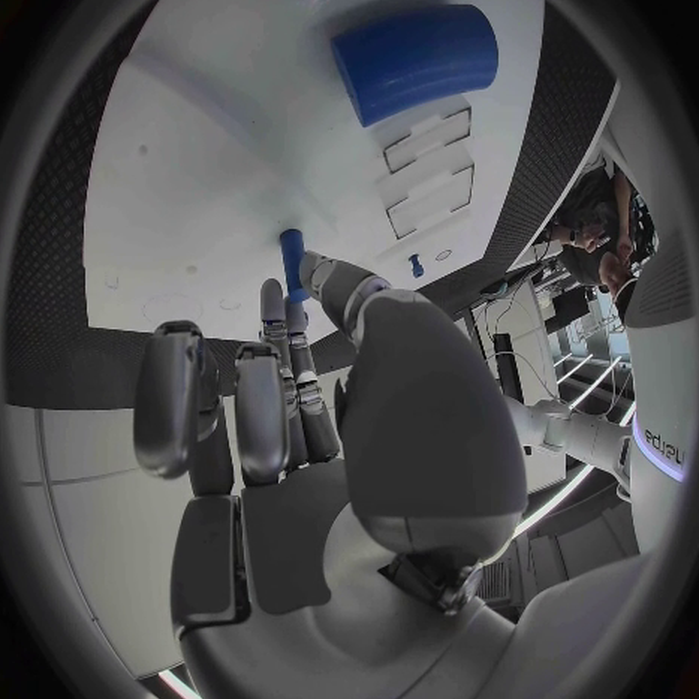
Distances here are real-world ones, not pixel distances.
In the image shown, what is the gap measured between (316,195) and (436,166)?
0.081 meters

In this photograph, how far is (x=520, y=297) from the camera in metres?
1.098

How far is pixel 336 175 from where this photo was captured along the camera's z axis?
0.354 feet

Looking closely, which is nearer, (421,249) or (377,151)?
(377,151)

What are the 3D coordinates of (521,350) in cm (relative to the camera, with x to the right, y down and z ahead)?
(123.3, 1.5, 112.9)

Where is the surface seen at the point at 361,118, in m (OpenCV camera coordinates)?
(0.005, -0.075, 0.061)

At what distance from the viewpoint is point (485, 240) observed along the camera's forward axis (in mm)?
240

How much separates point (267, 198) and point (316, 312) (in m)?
0.196

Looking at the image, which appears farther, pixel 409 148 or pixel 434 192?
pixel 434 192

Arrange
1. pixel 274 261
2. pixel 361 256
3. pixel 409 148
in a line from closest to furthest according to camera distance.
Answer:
pixel 409 148
pixel 274 261
pixel 361 256

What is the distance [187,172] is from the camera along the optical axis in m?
0.067

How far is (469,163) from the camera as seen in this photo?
0.322 feet

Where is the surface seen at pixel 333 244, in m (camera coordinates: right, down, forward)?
(-0.014, -0.075, 0.169)

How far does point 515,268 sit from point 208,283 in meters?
0.727

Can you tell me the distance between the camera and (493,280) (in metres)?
0.507

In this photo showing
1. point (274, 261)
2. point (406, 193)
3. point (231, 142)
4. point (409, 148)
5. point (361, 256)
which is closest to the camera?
point (231, 142)

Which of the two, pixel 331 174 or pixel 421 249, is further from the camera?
pixel 421 249

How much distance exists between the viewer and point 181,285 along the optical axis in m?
0.135

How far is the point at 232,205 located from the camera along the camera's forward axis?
0.099 metres

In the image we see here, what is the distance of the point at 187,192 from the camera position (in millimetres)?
76

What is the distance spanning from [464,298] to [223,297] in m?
0.694

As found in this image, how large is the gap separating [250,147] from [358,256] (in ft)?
0.452

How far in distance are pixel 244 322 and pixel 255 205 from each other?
0.166 m
